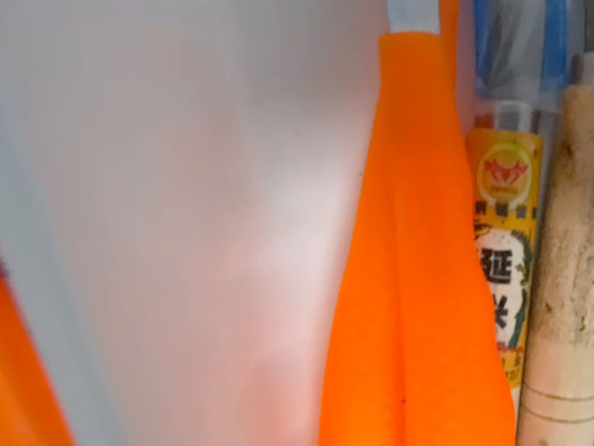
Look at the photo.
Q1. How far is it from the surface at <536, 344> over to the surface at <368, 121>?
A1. 7.2 centimeters

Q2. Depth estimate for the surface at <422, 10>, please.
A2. 12.9 centimeters

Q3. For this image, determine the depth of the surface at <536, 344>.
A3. 13.9 centimeters

